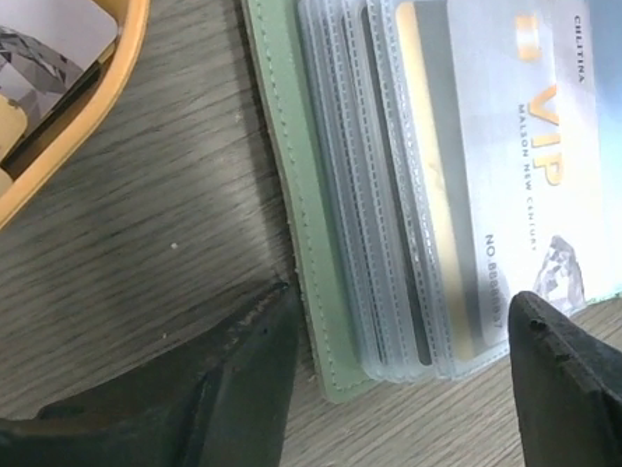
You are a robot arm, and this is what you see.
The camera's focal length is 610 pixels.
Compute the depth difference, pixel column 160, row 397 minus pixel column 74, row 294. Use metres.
-0.056
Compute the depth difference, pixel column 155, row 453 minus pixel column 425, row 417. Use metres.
-0.103
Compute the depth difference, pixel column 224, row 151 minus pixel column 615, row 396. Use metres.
0.072
